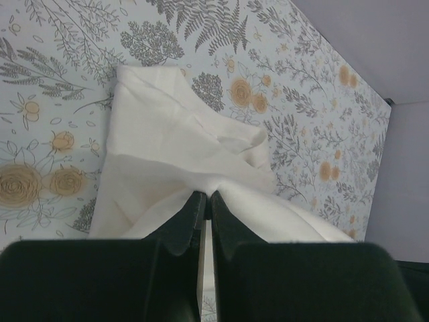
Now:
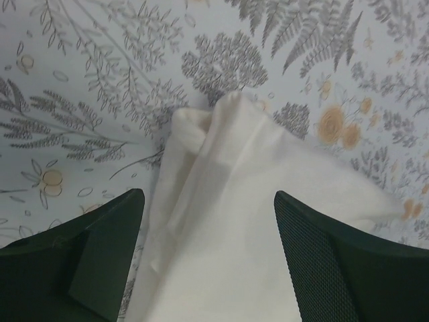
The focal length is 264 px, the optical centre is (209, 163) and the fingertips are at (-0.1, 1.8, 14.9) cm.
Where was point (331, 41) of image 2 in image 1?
[228, 32]
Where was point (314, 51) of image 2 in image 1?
[217, 38]
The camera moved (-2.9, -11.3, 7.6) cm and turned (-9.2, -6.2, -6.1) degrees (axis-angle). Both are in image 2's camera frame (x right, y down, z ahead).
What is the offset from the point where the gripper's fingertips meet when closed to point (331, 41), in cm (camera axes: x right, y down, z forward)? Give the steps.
Match in image 1: (228, 32)
Lens distortion: small
Corrected for the turn = (228, 32) rotated by (9.2, 6.2, 6.1) degrees = (279, -24)
Shift in y = -24 - 41 = -65 px
Pixels from centre = -24 - 163 = -187 px
Depth = (focal length * move down - pixels from centre * move ahead) / shift = (264 * (-11.3) - (-187) * 7.6) / (-65) = (-2983.2 - (-1421.2)) / (-65) = -1562 / (-65) = 24.0 cm
Right of the camera ~ 11.3 cm
Down from the camera ~ -11.3 cm
From the fingertips = (right, down, depth) - fingertips = (11.3, -11.3, 24.0) - (-0.1, 1.8, 14.9) = (11.4, -13.1, 9.1) cm
If I closed now, would that point be between the fingertips? no
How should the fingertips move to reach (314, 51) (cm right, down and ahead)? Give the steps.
Match in image 1: (217, 38)
Lens distortion: small
Corrected for the turn = (217, 38) rotated by (9.2, 6.2, 6.1) degrees = (265, -17)
Shift in y = -17 - 51 = -68 px
Pixels from centre = -17 - 163 = -180 px
Depth = (focal length * move down - pixels from centre * move ahead) / shift = (264 * (-11.3) - (-180) * 7.6) / (-68) = (-2983.2 - (-1368)) / (-68) = -1615.2 / (-68) = 23.8 cm
Right of the camera ~ 9.6 cm
Down from the camera ~ -10.2 cm
From the fingertips = (right, down, depth) - fingertips = (9.6, -10.2, 23.8) - (-0.1, 1.8, 14.9) = (9.7, -12.0, 8.9) cm
If I closed now, would that point be between the fingertips? no
